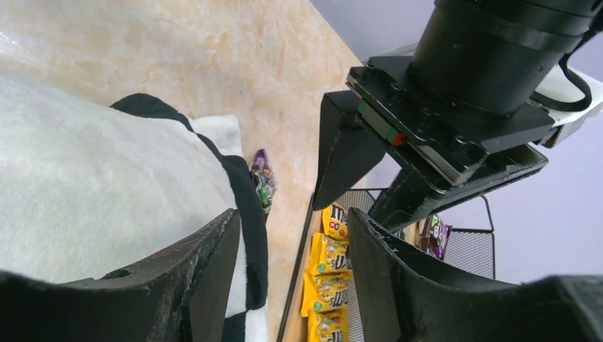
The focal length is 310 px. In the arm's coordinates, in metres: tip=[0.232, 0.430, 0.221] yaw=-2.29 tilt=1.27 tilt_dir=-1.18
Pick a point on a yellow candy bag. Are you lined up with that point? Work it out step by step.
Yellow candy bag: at (338, 228)
Where the gripper would land if it went straight down: (101, 216)
Gap right in the picture ≈ 0.345 m
Gap up in the picture ≈ -0.014 m
Picture right, in the arm's axes = (cos(yaw), sin(yaw)) = (cos(-2.29), sin(-2.29)) = (-0.659, -0.752)
Picture up, in the arm's axes = (-sin(yaw), cos(yaw)) = (0.752, -0.659)
Move = gap right · picture right + gap up · picture up = 0.345 · (-0.659, -0.752) + (-0.014) · (0.752, -0.659) = (-0.238, -0.250) m
Goal = tip + move = (0.232, 0.430) + (-0.238, -0.250) = (-0.006, 0.180) m
Length of the move = √((-0.238)² + (-0.250)²) = 0.345 m
Lined up (within 0.02 m)? 0.345 ≥ 0.02, so no
